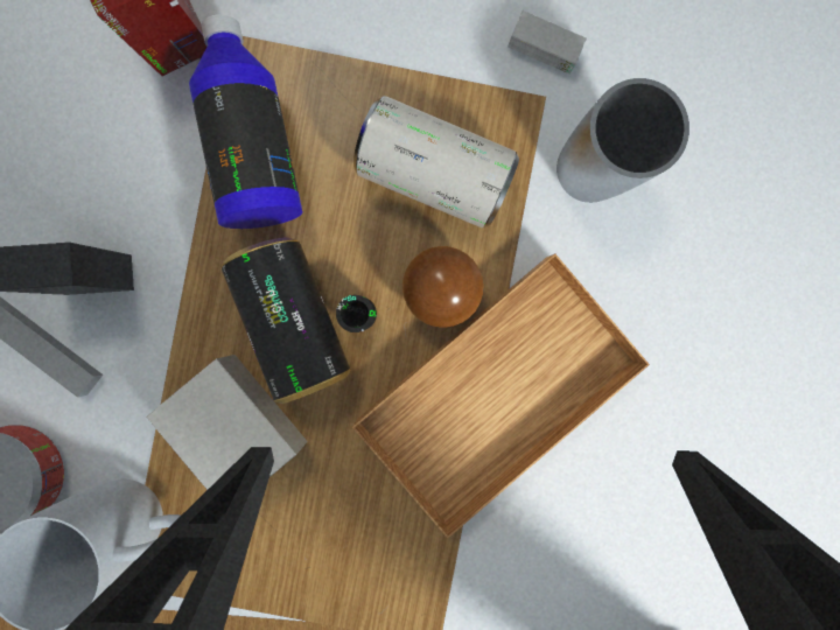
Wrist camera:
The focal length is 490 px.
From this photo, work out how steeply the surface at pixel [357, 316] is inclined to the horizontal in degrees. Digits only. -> 1
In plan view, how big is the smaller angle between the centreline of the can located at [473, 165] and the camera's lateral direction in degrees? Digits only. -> 23
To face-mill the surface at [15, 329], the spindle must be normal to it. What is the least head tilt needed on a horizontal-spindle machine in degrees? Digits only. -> 90
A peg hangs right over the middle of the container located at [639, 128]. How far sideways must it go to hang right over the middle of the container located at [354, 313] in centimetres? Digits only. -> 24
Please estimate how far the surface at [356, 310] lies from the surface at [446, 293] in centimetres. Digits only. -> 10
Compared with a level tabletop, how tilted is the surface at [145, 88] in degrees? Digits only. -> 0
